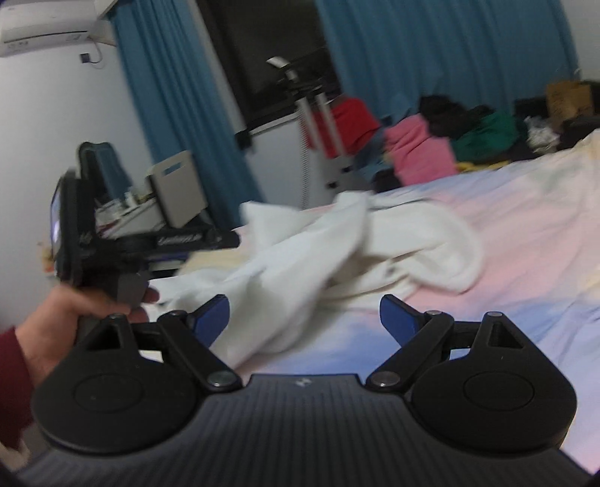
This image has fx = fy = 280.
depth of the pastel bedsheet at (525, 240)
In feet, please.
1.2 ft
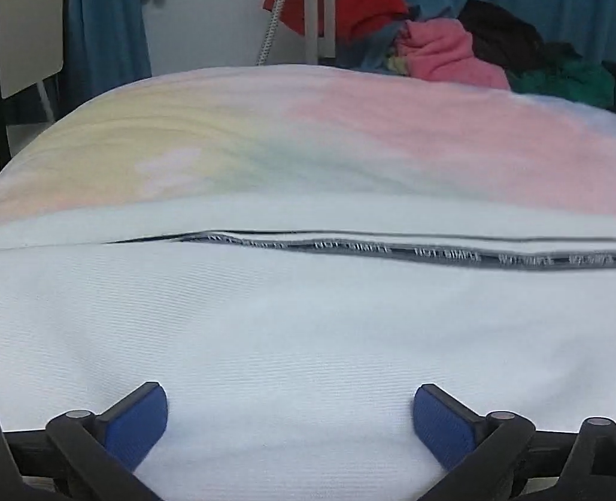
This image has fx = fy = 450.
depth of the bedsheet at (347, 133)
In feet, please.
1.4 ft
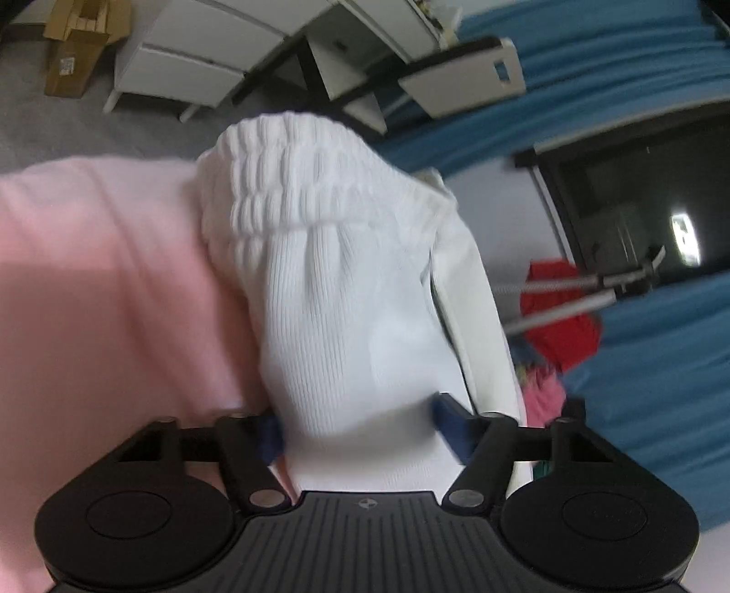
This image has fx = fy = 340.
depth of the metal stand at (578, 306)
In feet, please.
3.1 ft
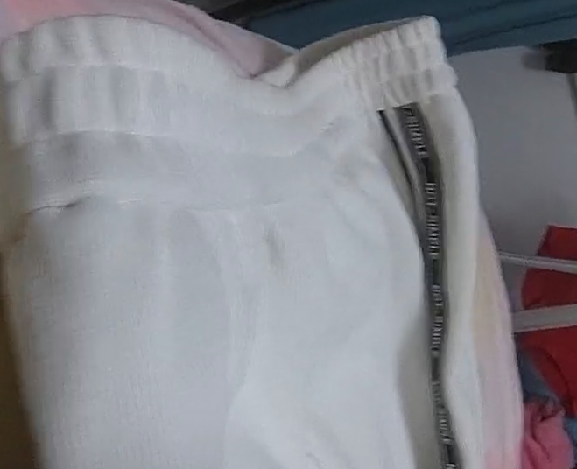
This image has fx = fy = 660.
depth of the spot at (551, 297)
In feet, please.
4.8 ft
